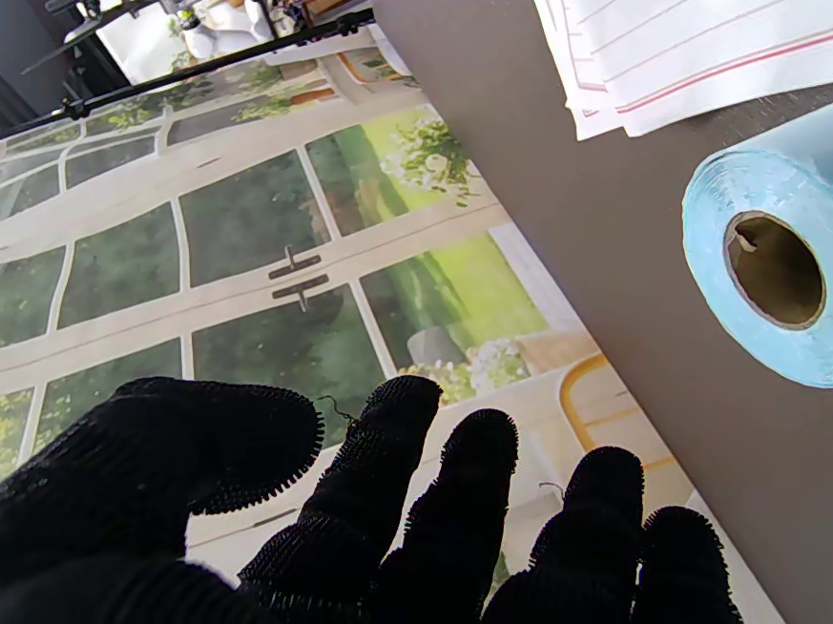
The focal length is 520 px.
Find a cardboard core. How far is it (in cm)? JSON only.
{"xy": [775, 269], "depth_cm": 18.2}
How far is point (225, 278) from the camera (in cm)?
67.5
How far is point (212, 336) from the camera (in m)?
0.62
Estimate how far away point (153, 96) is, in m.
1.03
